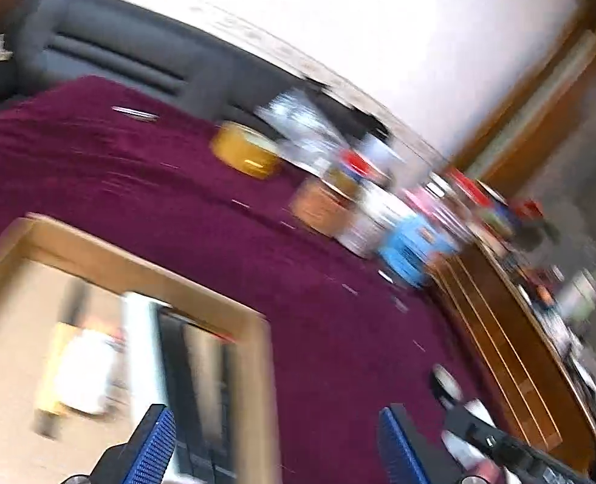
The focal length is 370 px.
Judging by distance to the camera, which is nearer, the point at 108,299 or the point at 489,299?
the point at 108,299

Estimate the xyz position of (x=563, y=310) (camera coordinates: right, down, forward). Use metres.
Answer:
(0.975, 0.194, 1.096)

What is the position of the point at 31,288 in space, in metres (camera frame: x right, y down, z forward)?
(-0.190, 0.024, 0.216)

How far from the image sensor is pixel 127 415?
0.193 metres

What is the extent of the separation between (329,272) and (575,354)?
96.4cm

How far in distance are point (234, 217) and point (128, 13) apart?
1273 millimetres

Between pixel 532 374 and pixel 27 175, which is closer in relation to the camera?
pixel 27 175

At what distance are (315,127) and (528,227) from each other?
987mm

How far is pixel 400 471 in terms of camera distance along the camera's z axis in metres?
0.081

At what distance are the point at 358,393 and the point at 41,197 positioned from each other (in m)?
0.371

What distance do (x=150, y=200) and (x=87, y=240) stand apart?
16.4 centimetres

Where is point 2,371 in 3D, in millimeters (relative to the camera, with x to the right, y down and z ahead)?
(-175, 67, 160)

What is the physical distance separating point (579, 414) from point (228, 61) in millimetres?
1725

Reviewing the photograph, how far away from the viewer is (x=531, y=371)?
95.1 cm

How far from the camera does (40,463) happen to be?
136 millimetres

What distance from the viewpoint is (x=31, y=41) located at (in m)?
1.020

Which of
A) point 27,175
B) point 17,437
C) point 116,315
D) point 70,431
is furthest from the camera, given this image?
point 27,175

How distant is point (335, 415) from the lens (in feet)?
1.021

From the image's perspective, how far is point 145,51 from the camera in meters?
1.236

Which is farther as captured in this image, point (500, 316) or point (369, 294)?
point (500, 316)

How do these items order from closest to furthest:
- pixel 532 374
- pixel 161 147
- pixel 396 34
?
pixel 161 147, pixel 532 374, pixel 396 34

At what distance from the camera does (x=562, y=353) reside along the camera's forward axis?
0.915 meters

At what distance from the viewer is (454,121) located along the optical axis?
1.885 metres
